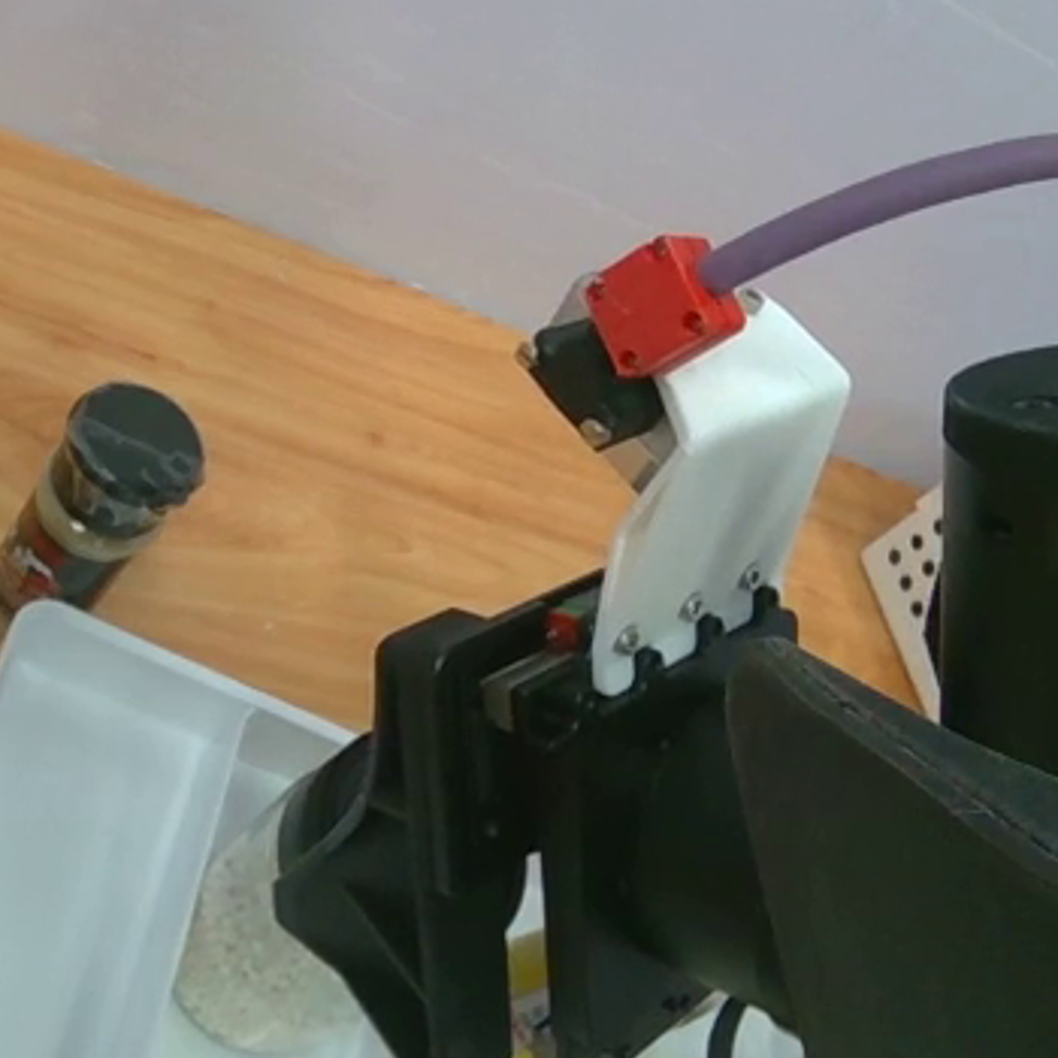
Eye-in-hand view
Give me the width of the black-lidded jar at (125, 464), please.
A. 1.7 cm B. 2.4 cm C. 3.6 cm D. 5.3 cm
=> C. 3.6 cm
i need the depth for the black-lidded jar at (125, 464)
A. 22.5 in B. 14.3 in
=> B. 14.3 in
